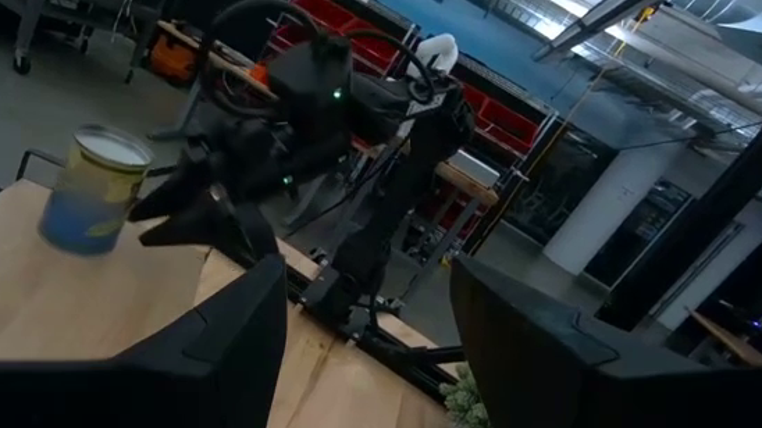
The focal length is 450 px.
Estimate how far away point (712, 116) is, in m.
4.518
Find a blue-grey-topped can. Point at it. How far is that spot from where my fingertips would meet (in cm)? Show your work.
Where the fingertips would meet: pixel (377, 280), depth ≈ 11.0 cm
Blue-grey-topped can: pixel (92, 196), depth ≈ 37.9 cm
Forward = object depth - fingertip depth = 37.9 - 11.0 = 26.9 cm
Right of the fingertips ≈ -21.6 cm
Down from the fingertips ≈ -2.3 cm
Distance = √(forward² + right² + down²) = √(26.9² + (-21.6)² + (-2.3)²) = 34.6 cm
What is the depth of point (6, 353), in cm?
27.8
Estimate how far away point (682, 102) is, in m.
4.612
